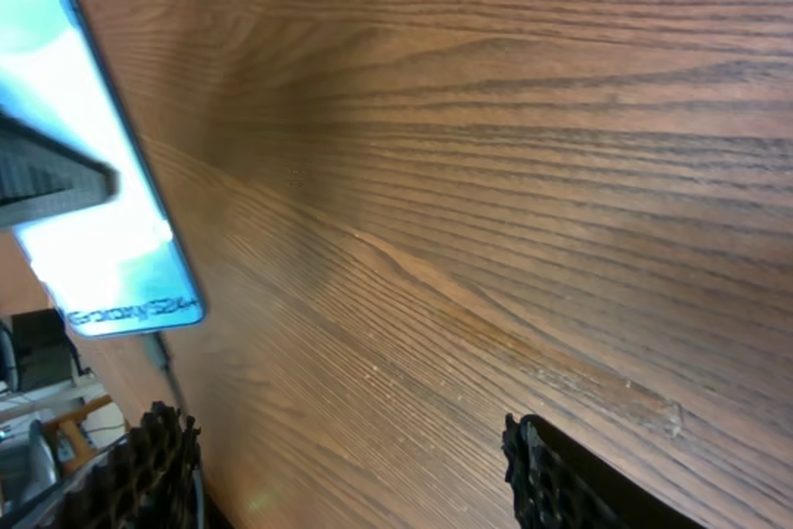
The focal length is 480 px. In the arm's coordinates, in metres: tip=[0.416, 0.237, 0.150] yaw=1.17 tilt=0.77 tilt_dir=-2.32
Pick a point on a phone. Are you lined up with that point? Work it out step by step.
Phone: at (9, 49)
Spot straight below the gripper: (601, 292)
Offset right in the image ≈ -0.169 m
Offset up in the image ≈ 0.097 m
Image right, in the arm's axes = (cos(yaw), sin(yaw)) = (cos(1.17), sin(1.17)) = (0.390, 0.921)
Image up, in the arm's axes = (-sin(yaw), cos(yaw)) = (-0.921, 0.390)
Move = offset right · image right + offset up · image up = -0.169 · (0.390, 0.921) + 0.097 · (-0.921, 0.390) = (-0.155, -0.118) m
New position = tip + move = (0.416, 0.237) + (-0.155, -0.118) = (0.261, 0.119) m
Length of the move = √((-0.155)² + (-0.118)²) = 0.195 m
Lined up (within 0.02 m)? 0.195 ≥ 0.02, so no
